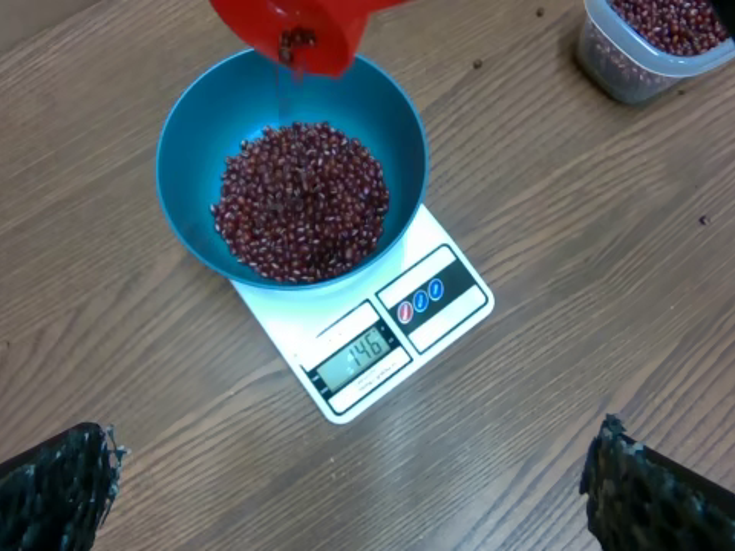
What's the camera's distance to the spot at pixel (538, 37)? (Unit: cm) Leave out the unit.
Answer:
45.5
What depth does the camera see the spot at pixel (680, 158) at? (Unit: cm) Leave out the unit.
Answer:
42.7
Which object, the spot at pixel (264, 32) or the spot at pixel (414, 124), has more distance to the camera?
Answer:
spot at pixel (414, 124)
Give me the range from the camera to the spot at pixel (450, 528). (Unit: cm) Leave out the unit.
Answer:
34.5
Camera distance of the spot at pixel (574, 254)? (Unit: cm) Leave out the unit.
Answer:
40.1
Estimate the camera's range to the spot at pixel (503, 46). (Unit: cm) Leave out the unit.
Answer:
45.1
